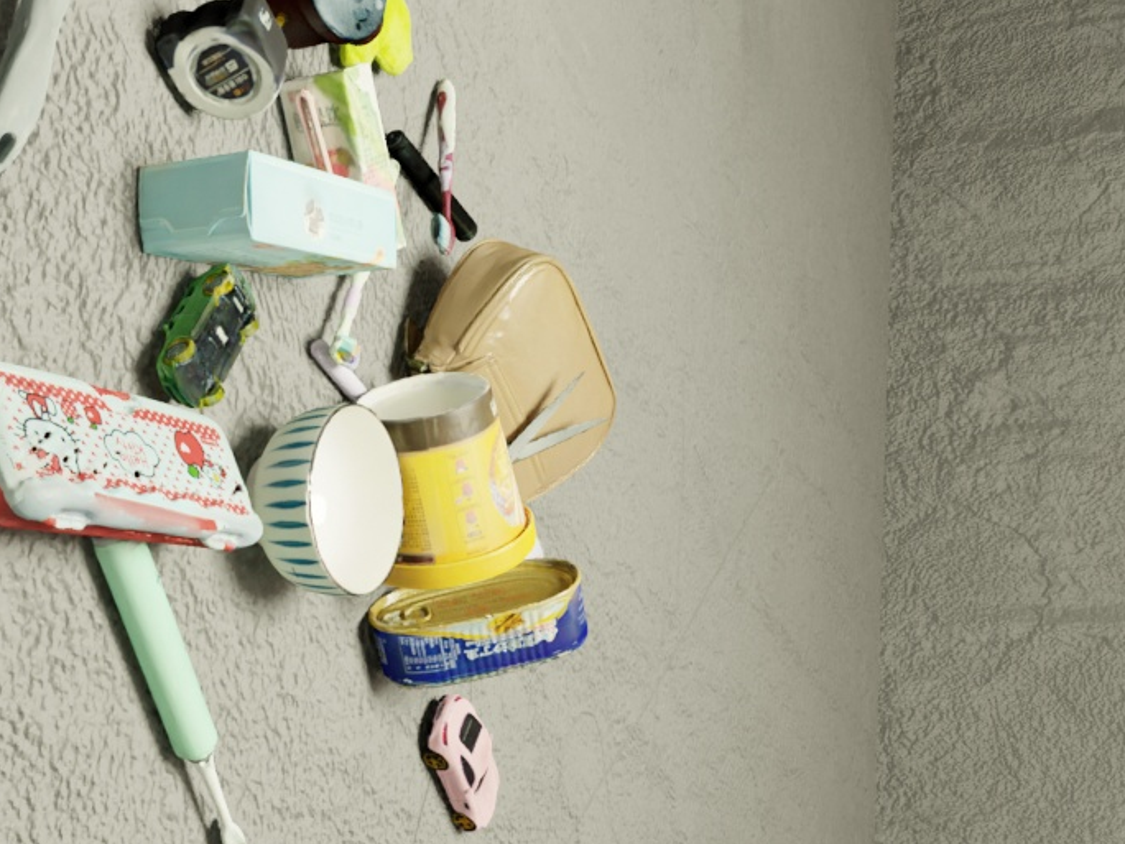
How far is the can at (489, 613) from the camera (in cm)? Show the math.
Edge pixels: (370, 646), (584, 600)
True size ≈ 15.0 cm
Size in the image = sqrt((584 - 370)^2 + (646 - 600)^2) = 219 px
Focal length ≈ 1510 px
Distance = focal length * true size / size in the image = 1510 * 15.0 / 219 = 103.4 cm
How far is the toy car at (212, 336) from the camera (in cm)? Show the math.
Edge pixels: (236, 268), (171, 401)
True size ≈ 8.3 cm
Size in the image = sqrt((236 - 171)^2 + (401 - 268)^2) = 148 px
Distance = focal length * true size / size in the image = 1510 * 8.3 / 148 = 84.7 cm
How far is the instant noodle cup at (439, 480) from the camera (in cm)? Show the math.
Edge pixels: (432, 372), (466, 584)
True size ≈ 14.2 cm
Size in the image = sqrt((466 - 432)^2 + (584 - 372)^2) = 215 px
Distance = focal length * true size / size in the image = 1510 * 14.2 / 215 = 99.7 cm
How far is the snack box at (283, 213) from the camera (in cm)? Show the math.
Edge pixels: (136, 196), (397, 229)
True size ≈ 15.4 cm
Size in the image = sqrt((397 - 136)^2 + (229 - 196)^2) = 263 px
Distance = focal length * true size / size in the image = 1510 * 15.4 / 263 = 88.4 cm
